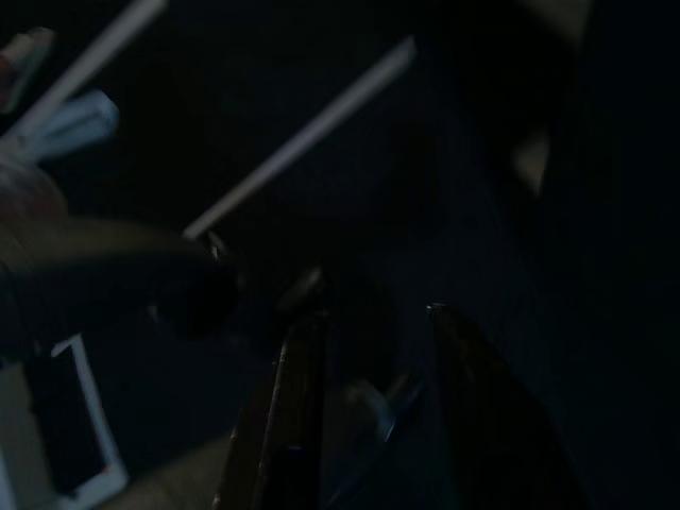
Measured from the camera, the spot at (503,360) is 8 centimeters away.
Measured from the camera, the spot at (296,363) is 8 centimeters away.
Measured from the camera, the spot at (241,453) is 7 centimeters away.
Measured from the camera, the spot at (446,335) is 9 centimeters away.
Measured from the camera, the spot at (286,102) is 89 centimeters away.
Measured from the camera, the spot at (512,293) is 67 centimeters away.
